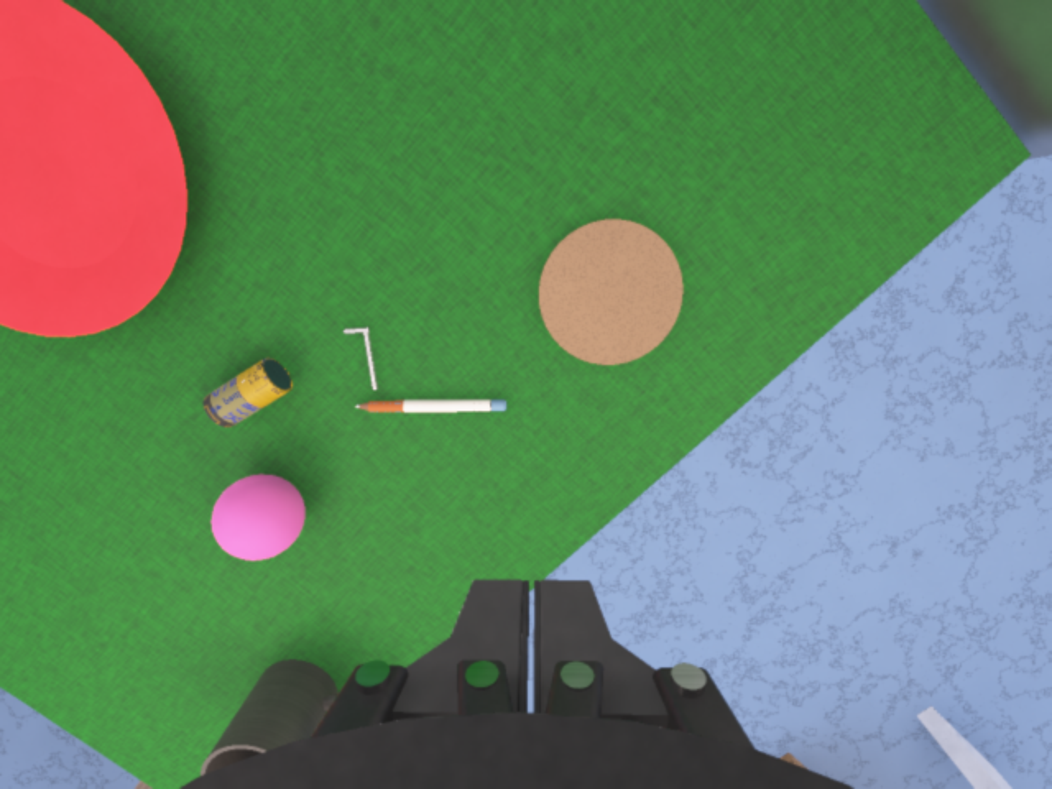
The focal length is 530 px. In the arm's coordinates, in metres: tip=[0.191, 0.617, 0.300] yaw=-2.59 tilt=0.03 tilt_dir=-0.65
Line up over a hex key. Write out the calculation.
Hex key: pixel (369, 350)
Going straight down, the gripper lands at: (539, 346)
Error right in the picture ≈ -0.114 m
Error up in the picture ≈ -0.002 m
Picture right, in the arm's axes = (cos(yaw), sin(yaw)) = (cos(-2.59), sin(-2.59)) = (-0.852, -0.524)
Picture up, in the arm's axes = (-sin(yaw), cos(yaw)) = (0.524, -0.852)
Move = error right × picture right + error up × picture up = -0.114 × (-0.852, -0.524) + (-0.002) × (0.524, -0.852) = (0.096, 0.061) m
Target = tip + move = (0.191, 0.617) + (0.096, 0.061) = (0.287, 0.678) m
Distance to move = √(0.096² + 0.061²) = 0.114 m
Already lined up (within 0.02 m)? 0.114 ≥ 0.02, so no
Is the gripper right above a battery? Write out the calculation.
Battery: pixel (247, 393)
Going straight down, the gripper lands at: (539, 346)
Error right in the picture ≈ -0.188 m
Error up in the picture ≈ -0.025 m
Picture right, in the arm's axes = (cos(yaw), sin(yaw)) = (cos(-2.59), sin(-2.59)) = (-0.852, -0.524)
Picture up, in the arm's axes = (-sin(yaw), cos(yaw)) = (0.524, -0.852)
Move = error right × picture right + error up × picture up = -0.188 × (-0.852, -0.524) + (-0.025) × (0.524, -0.852) = (0.147, 0.120) m
Target = tip + move = (0.191, 0.617) + (0.147, 0.120) = (0.338, 0.737) m
Distance to move = √(0.147² + 0.120²) = 0.190 m
Lined up (within 0.02 m)? 0.190 ≥ 0.02, so no
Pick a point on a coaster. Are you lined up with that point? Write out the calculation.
Coaster: pixel (610, 291)
Going straight down, the gripper lands at: (539, 346)
Error right in the picture ≈ 0.045 m
Error up in the picture ≈ 0.036 m
Picture right, in the arm's axes = (cos(yaw), sin(yaw)) = (cos(-2.59), sin(-2.59)) = (-0.852, -0.524)
Picture up, in the arm's axes = (-sin(yaw), cos(yaw)) = (0.524, -0.852)
Move = error right × picture right + error up × picture up = 0.045 × (-0.852, -0.524) + 0.036 × (0.524, -0.852) = (-0.019, -0.054) m
Target = tip + move = (0.191, 0.617) + (-0.019, -0.054) = (0.172, 0.563) m
Distance to move = √((-0.019)² + (-0.054)²) = 0.057 m
Lined up (within 0.02 m)? 0.057 ≥ 0.02, so no
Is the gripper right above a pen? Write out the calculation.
Pen: pixel (434, 405)
Going straight down, the gripper lands at: (539, 346)
Error right in the picture ≈ -0.071 m
Error up in the picture ≈ -0.039 m
Picture right, in the arm's axes = (cos(yaw), sin(yaw)) = (cos(-2.59), sin(-2.59)) = (-0.852, -0.524)
Picture up, in the arm's axes = (-sin(yaw), cos(yaw)) = (0.524, -0.852)
Move = error right × picture right + error up × picture up = -0.071 × (-0.852, -0.524) + (-0.039) × (0.524, -0.852) = (0.040, 0.070) m
Target = tip + move = (0.191, 0.617) + (0.040, 0.070) = (0.231, 0.687) m
Distance to move = √(0.040² + 0.070²) = 0.081 m
Lined up (within 0.02 m)? 0.081 ≥ 0.02, so no
